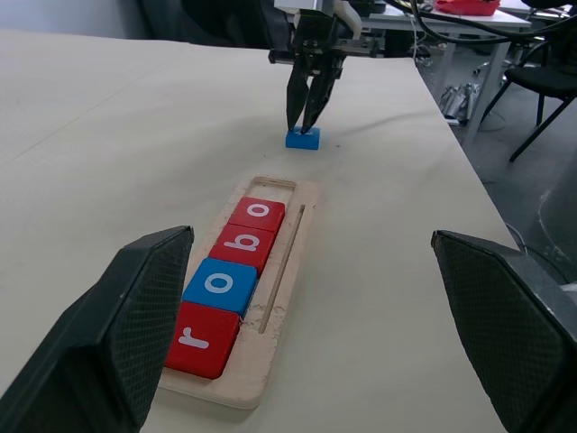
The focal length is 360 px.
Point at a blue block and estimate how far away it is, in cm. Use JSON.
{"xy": [221, 284], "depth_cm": 17.3}
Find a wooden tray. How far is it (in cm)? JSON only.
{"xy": [239, 388], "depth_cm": 13.6}
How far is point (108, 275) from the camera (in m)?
0.068
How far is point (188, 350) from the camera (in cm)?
14.2
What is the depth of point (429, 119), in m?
0.401
